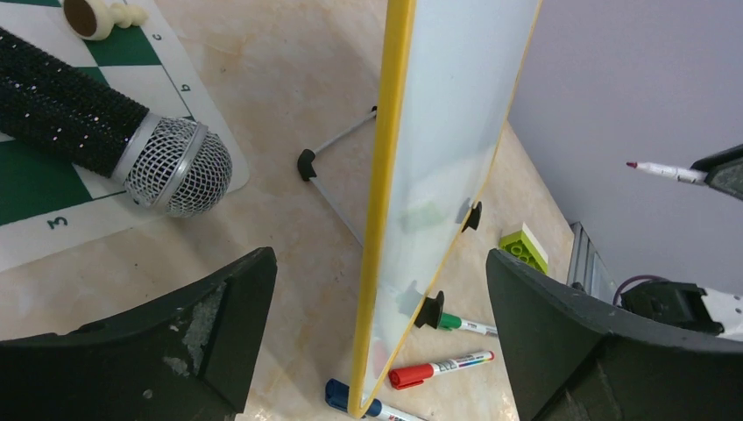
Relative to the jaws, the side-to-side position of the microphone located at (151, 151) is 10.4cm left.
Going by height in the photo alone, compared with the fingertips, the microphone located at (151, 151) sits higher.
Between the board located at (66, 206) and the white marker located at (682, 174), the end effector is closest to the board.
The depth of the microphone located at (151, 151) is 17.1cm.
